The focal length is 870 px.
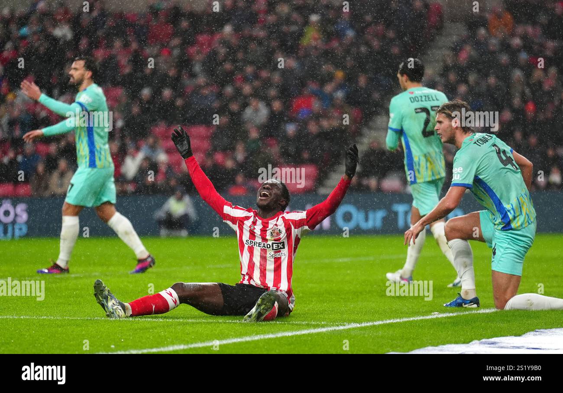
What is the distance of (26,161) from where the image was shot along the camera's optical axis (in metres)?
18.4

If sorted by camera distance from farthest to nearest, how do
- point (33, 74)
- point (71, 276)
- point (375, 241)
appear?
1. point (33, 74)
2. point (375, 241)
3. point (71, 276)

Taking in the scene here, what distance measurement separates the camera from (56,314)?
6617 millimetres

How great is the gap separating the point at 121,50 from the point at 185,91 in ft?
6.01

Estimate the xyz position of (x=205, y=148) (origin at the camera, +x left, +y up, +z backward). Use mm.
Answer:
(1639, 1035, -18547)

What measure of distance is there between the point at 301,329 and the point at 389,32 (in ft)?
51.0

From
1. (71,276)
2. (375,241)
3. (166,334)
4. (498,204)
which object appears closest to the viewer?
(166,334)

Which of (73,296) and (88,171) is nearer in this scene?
(73,296)

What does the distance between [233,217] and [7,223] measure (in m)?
11.8

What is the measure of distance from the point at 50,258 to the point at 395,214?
789 centimetres

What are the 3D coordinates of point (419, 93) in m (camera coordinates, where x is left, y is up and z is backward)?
(-1.46, 1.09, -9.18)

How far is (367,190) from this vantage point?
18.3 metres

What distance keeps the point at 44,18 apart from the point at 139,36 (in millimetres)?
2155

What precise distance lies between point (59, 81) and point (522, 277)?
491 inches

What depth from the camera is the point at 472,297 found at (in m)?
7.12

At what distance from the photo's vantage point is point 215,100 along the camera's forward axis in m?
19.3

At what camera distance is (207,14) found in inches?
818

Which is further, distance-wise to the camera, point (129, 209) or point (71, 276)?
point (129, 209)

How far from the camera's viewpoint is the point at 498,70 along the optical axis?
64.0 ft

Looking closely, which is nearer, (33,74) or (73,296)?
(73,296)

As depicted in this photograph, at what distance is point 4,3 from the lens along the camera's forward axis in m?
20.0

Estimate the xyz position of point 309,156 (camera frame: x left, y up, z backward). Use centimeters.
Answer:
(-61, 86, -1872)
